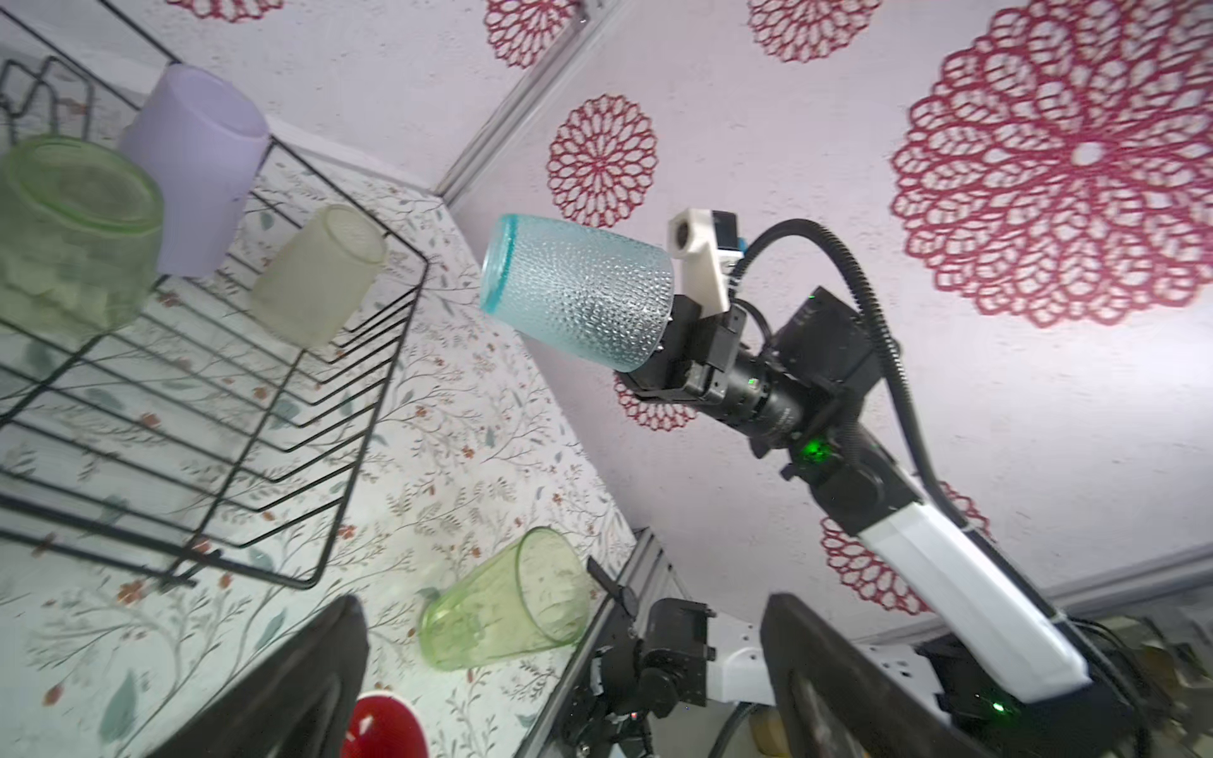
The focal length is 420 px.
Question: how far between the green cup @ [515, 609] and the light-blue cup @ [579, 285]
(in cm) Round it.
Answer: 22 centimetres

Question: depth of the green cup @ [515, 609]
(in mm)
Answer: 307 millimetres

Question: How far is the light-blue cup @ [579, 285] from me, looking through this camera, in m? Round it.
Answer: 0.23 metres

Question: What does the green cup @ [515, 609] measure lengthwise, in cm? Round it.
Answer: 15 centimetres

